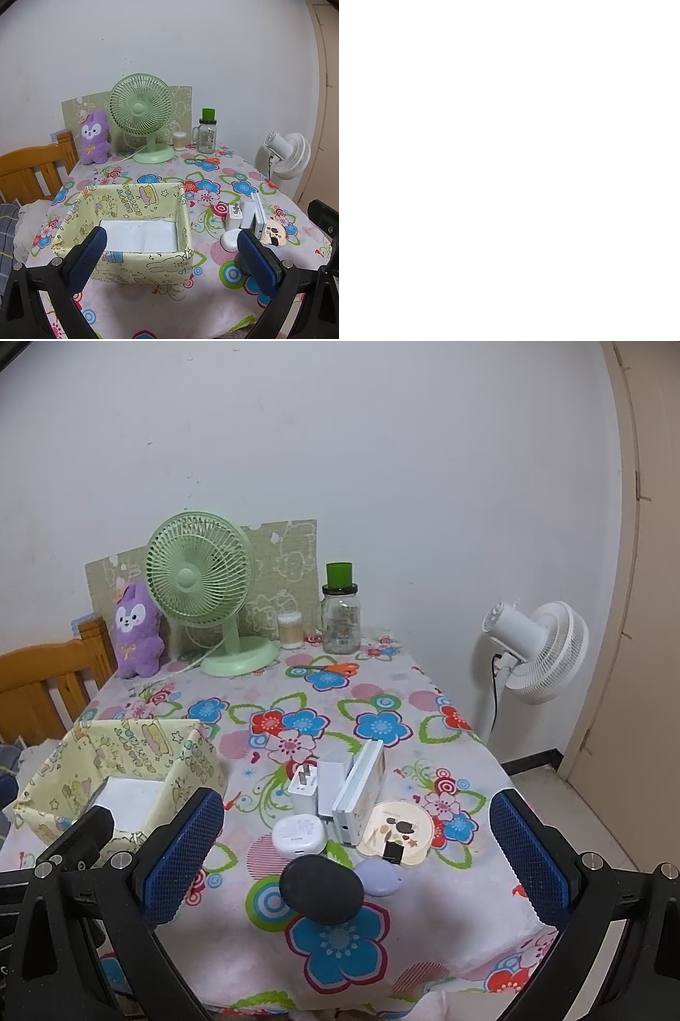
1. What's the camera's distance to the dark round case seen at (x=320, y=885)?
About 21 centimetres from the camera.
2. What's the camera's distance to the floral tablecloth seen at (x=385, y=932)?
It's 20 centimetres away.
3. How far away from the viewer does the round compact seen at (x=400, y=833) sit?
Somewhere near 28 centimetres.
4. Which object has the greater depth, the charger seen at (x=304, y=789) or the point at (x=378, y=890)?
The charger seen at (x=304, y=789), I'd say.
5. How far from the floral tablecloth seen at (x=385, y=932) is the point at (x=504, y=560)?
The distance is about 90 centimetres.
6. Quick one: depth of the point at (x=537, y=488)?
Maybe 67 centimetres.
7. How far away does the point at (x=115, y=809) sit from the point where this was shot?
About 30 centimetres.
